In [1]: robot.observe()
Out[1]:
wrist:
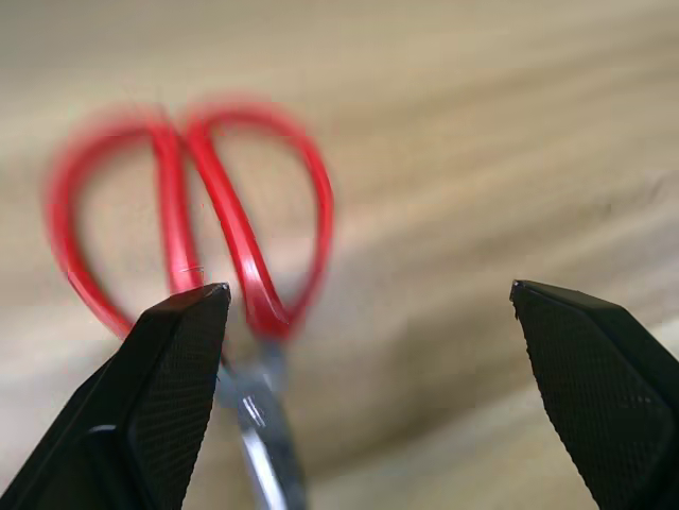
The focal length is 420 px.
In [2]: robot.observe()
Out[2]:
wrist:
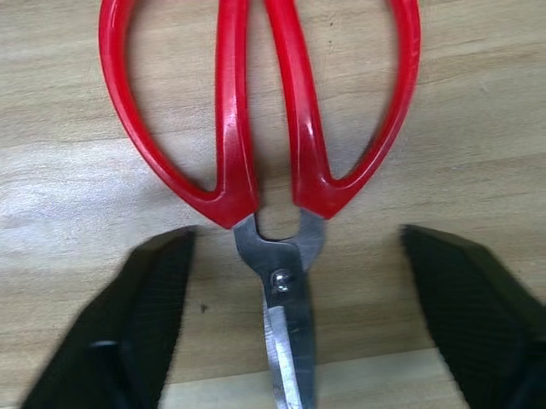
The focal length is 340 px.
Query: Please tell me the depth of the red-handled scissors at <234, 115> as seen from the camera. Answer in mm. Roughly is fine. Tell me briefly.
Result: Estimated at 95 mm.
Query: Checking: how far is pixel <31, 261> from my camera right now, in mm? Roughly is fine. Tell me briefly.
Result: 108 mm, roughly.
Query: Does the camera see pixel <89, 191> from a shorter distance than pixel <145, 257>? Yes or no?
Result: No.
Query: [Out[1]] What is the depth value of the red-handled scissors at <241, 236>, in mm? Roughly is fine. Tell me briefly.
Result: Roughly 141 mm.
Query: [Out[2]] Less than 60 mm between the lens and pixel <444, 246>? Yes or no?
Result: No.
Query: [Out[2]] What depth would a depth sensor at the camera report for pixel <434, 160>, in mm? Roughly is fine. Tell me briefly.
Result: Depth: 102 mm.
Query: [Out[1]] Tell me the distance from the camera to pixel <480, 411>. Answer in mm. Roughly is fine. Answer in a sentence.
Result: The depth is 144 mm.
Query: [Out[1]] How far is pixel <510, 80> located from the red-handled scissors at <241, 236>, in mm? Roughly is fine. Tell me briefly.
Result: Close to 133 mm.
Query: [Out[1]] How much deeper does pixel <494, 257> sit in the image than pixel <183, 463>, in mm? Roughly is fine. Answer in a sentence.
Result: Pixel <494, 257> sits 91 mm further back.
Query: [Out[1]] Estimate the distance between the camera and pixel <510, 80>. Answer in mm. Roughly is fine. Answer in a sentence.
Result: It's 179 mm away.
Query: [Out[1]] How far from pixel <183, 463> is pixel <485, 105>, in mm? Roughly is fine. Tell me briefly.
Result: ~167 mm
